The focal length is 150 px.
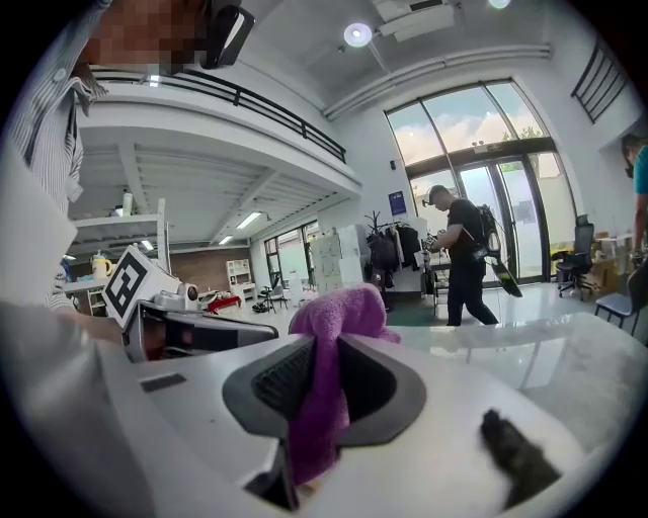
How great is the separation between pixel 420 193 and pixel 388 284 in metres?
2.08

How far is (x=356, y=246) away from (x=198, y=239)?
579.6cm

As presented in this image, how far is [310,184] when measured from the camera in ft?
10.06

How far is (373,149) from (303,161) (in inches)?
78.10

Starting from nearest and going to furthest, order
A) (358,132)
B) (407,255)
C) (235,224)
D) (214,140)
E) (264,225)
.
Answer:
(214,140) → (407,255) → (358,132) → (235,224) → (264,225)

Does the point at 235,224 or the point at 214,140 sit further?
the point at 235,224

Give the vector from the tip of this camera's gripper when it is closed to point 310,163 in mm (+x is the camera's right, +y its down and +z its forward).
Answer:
(-263, -1550, 2047)

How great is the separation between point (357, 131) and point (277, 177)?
242.1 cm

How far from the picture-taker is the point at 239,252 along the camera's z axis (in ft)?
19.24

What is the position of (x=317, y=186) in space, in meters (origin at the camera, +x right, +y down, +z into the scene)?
(-0.227, -1.616, 3.212)

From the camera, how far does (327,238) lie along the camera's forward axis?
3.51m

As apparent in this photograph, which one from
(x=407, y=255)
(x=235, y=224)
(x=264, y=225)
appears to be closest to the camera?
(x=407, y=255)

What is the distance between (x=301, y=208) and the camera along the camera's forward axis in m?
4.38

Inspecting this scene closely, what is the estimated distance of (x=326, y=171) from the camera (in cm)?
245.0

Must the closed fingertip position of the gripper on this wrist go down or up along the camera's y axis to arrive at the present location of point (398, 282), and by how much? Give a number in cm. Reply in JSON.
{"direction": "down", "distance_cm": 42.8}

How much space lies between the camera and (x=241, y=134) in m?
1.31

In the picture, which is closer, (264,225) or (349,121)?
(349,121)

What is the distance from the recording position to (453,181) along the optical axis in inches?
91.95

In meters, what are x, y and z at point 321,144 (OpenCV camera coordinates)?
(-0.134, -2.504, 2.868)

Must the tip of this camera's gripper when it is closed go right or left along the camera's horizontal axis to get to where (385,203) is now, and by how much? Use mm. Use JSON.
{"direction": "right", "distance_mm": 1215}

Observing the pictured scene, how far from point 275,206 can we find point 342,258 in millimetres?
2289

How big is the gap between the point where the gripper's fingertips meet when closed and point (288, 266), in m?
5.60

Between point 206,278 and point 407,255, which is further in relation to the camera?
point 206,278

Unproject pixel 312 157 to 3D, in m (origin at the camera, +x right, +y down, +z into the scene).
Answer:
(-0.246, -1.644, 2.195)

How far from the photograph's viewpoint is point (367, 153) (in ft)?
10.09

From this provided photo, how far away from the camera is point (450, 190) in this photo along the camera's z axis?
2415 millimetres

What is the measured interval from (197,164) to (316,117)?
2.92 meters
